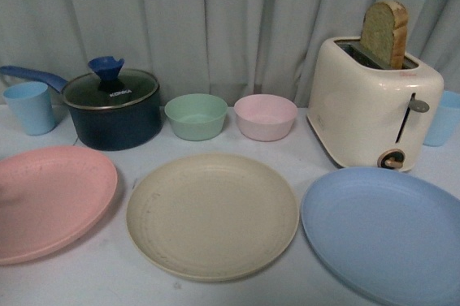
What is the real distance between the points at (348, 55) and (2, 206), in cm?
59.4
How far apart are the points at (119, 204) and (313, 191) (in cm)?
27.5
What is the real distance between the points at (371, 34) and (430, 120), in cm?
17.2
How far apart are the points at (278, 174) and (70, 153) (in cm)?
34.6
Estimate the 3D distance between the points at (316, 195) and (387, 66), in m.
0.23
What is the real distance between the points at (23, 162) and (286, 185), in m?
0.41
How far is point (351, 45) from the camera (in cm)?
56.2
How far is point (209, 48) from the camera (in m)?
0.61
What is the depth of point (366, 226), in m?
0.42
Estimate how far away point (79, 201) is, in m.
0.46
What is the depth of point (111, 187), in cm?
46.0
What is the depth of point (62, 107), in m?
0.57
